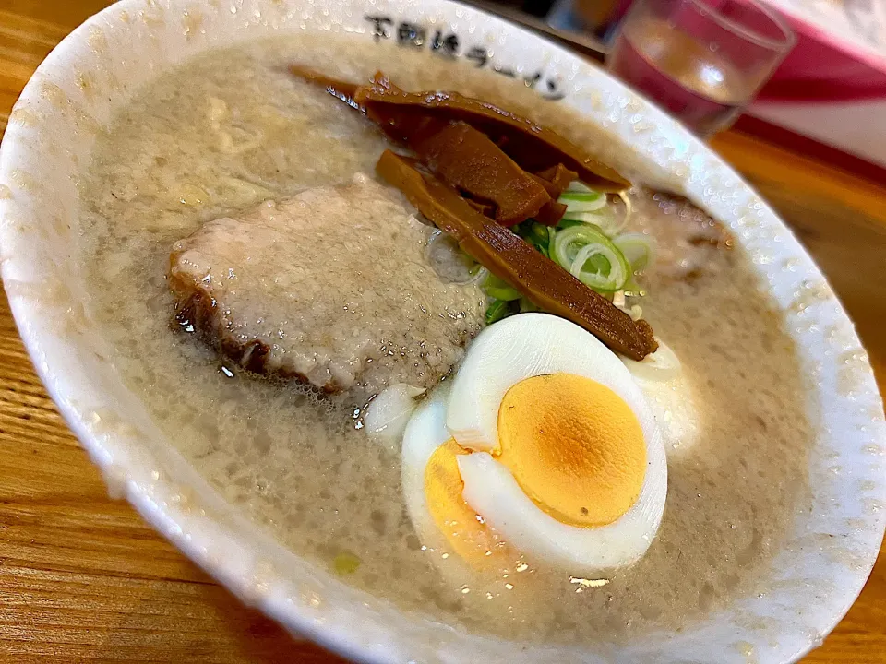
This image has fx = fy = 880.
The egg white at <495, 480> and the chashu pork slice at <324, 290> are five centimetres apart.
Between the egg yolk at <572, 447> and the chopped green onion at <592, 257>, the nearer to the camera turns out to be the egg yolk.
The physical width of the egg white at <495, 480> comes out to five centimetres.
